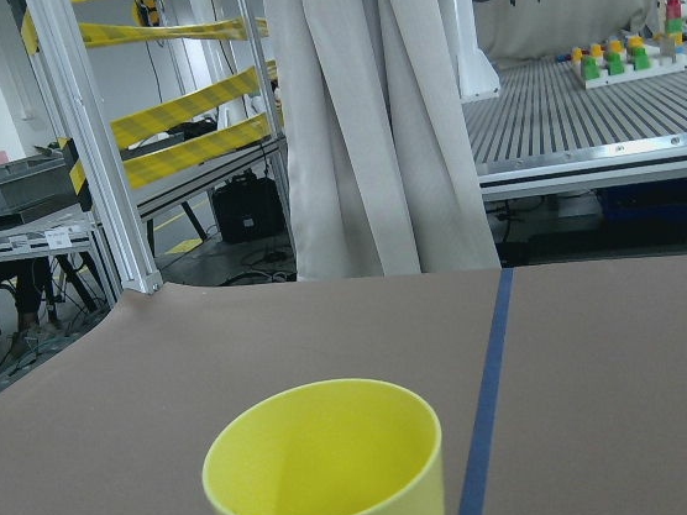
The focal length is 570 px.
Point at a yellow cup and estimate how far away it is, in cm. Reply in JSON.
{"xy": [329, 466], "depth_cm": 22.4}
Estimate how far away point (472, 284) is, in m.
0.489
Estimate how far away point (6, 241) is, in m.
1.582
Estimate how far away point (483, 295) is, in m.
0.464
